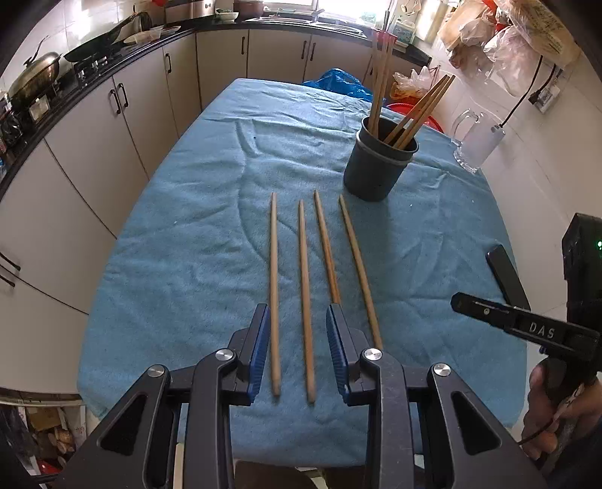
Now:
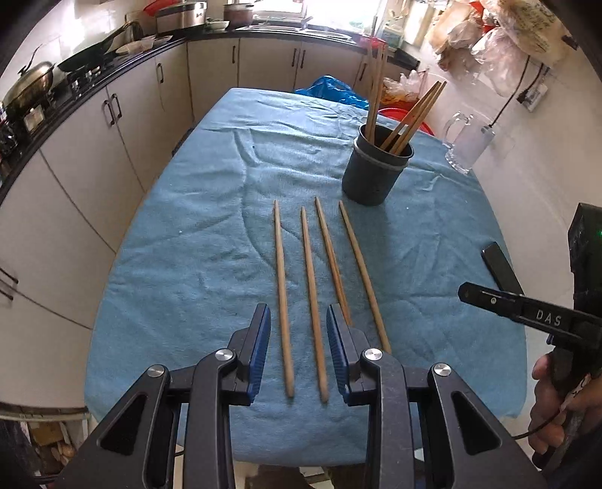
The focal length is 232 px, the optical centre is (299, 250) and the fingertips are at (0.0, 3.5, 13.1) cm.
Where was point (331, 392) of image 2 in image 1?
[319, 393]
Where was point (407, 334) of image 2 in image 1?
[403, 337]
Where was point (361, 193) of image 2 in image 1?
[363, 187]
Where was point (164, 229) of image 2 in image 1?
[160, 219]
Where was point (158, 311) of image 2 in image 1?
[151, 302]
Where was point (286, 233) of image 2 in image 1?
[282, 227]
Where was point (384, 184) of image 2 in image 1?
[387, 179]
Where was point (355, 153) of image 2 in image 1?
[357, 146]
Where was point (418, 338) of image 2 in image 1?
[415, 341]
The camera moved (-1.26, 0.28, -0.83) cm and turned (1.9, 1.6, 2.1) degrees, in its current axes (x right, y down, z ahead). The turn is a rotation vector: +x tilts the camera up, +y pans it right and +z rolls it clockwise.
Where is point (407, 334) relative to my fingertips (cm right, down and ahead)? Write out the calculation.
Same point in image 1: (403, 337)
Lens distortion: too large to triangulate
Depth by eye ≈ 24.7 cm
Right of the camera ≈ 13.1 cm
Down from the camera ≈ 10.2 cm
From the fingertips = (right, down, depth) - fingertips = (13.1, 10.2, 24.7) - (0.0, 3.5, 13.1) = (13.1, 6.7, 11.6) cm
If I closed now, would that point be between the fingertips? no
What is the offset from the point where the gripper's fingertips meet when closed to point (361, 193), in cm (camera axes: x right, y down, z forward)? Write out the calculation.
Same point in image 1: (363, 187)
Lens distortion: small
With the camera's turn undone = (363, 187) rotated by (-1.9, -1.6, -2.1) degrees = (353, 193)
Shift in x = 353 - 361 = -8 px, too small to triangulate
Depth by eye ≈ 31.8 cm
Right of the camera ≈ 9.0 cm
Down from the camera ≈ -8.3 cm
From the fingertips = (right, down, depth) - fingertips = (9.0, -8.3, 31.8) - (0.0, 3.5, 13.1) = (9.0, -11.8, 18.7) cm
If I closed now, would that point be between the fingertips? no
